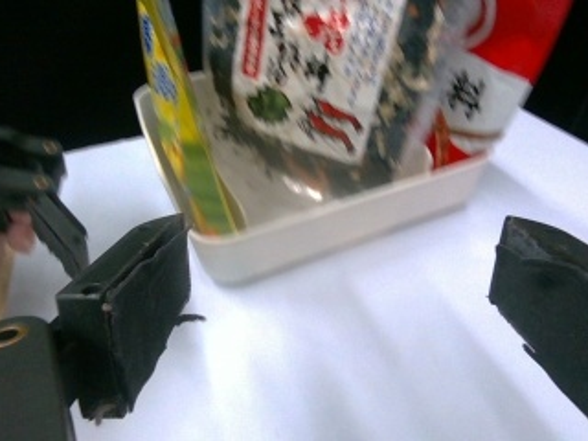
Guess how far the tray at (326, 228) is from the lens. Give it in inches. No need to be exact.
10 inches
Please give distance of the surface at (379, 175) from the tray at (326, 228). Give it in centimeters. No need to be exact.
5 centimeters
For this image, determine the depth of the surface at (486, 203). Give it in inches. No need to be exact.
12 inches
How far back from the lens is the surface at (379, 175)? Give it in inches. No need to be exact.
10 inches
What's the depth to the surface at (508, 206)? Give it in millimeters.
311 millimeters
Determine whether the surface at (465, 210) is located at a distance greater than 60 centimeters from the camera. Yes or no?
no
